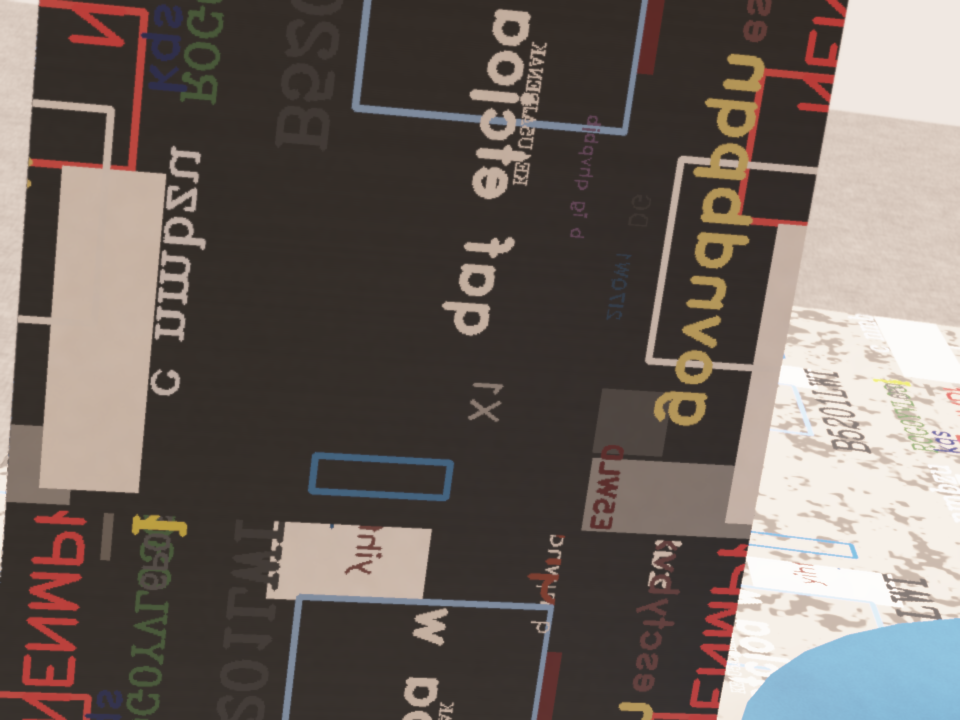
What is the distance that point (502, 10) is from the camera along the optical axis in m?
0.504

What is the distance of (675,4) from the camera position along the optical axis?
510mm

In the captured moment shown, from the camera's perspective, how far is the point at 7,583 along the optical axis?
53.0 centimetres

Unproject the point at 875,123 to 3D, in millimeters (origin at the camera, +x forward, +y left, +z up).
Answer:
(5060, -901, 539)

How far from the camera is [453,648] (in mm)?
557

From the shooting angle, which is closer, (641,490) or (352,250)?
(352,250)

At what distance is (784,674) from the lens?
0.684 meters

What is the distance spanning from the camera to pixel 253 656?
548 mm

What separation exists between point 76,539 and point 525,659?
0.117 metres

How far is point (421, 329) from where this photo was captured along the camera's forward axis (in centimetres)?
52.6

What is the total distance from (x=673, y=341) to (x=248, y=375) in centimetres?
10.3

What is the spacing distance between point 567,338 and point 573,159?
0.044m

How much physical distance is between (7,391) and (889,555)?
6.717 ft

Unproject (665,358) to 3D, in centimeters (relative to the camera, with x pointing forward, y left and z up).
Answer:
(54.0, -4.5, 0.0)

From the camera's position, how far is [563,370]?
53.6 cm

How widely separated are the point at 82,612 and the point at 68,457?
40 mm

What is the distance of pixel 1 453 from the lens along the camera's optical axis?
2.550m

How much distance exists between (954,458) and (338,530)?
1.526 ft

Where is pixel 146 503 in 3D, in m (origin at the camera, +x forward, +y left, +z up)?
(0.529, 0.079, -0.034)
